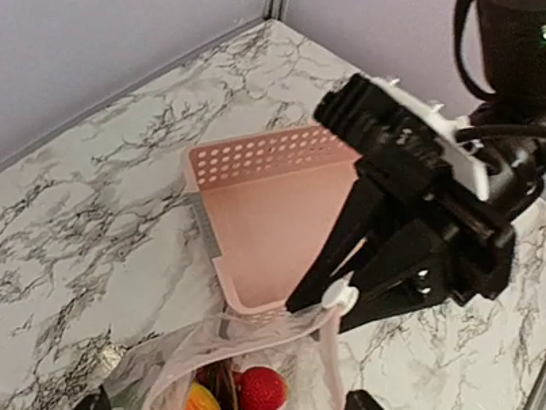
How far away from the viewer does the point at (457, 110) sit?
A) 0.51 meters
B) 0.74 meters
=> B
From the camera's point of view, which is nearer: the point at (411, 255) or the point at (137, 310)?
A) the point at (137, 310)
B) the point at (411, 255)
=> B
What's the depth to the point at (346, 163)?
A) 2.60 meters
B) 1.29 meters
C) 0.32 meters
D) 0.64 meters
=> D
